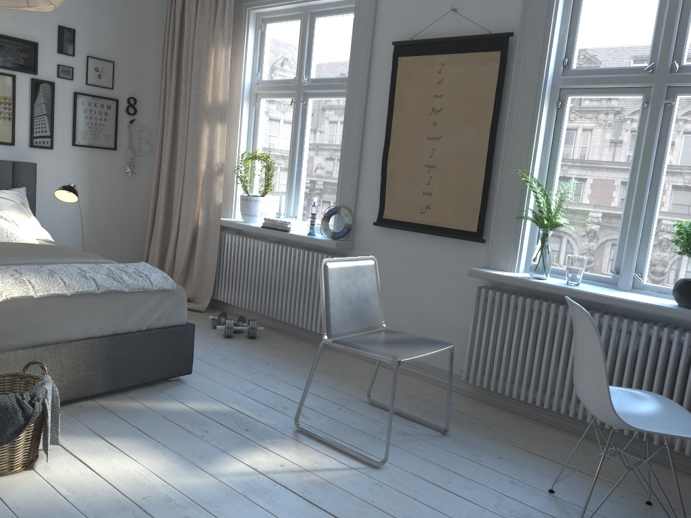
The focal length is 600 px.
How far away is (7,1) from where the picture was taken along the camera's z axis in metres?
1.88

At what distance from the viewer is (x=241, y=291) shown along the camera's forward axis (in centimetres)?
457

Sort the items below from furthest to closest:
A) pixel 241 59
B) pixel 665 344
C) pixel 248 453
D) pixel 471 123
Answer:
pixel 241 59
pixel 471 123
pixel 665 344
pixel 248 453

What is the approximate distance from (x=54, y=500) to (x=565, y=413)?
7.62 ft

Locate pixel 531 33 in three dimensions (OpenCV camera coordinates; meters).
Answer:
(0.97, -1.24, 3.14)

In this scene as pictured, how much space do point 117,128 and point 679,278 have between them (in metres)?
4.25

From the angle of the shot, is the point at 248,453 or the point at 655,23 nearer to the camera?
the point at 248,453

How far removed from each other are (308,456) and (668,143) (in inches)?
87.6

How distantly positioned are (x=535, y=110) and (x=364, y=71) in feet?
3.98

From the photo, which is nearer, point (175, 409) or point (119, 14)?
point (175, 409)

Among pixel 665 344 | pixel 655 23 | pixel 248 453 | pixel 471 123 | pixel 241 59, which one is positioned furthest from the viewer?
pixel 241 59

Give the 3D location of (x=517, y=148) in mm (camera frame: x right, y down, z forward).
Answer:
(927, -653, 3218)

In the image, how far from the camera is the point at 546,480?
2.52 meters

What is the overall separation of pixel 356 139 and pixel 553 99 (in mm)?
1278

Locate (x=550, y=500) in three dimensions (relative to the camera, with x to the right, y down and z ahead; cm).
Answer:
(81, 91, 236)

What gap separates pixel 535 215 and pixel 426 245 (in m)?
0.77

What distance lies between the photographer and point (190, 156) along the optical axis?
4705 mm

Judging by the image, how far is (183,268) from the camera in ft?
15.5

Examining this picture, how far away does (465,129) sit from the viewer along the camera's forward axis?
3.39 m

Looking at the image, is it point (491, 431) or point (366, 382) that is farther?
point (366, 382)

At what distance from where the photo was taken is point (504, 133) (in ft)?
10.7

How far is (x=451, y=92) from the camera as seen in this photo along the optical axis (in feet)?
11.3

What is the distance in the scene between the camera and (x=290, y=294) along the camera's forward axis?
423 centimetres
